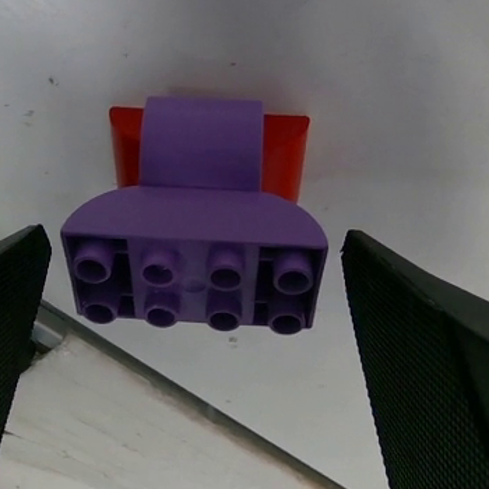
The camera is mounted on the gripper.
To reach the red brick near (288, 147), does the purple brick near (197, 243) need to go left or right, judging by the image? right
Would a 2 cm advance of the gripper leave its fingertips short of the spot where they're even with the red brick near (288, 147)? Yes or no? yes
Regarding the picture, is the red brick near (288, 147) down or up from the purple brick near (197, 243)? up
